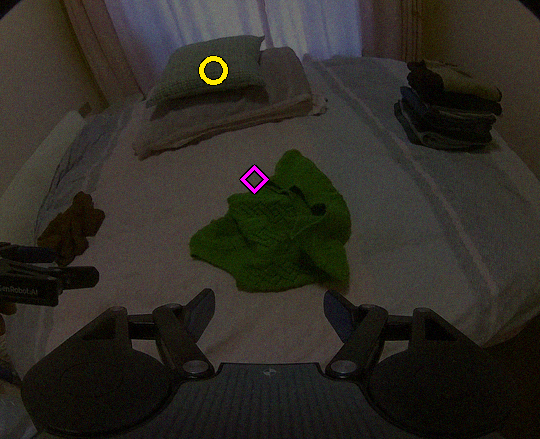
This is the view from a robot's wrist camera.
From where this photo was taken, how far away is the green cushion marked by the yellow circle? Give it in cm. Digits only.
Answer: 70.4
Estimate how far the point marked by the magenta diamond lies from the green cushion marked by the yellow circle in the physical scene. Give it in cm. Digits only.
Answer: 46.6
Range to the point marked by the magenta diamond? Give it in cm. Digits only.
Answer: 59.0
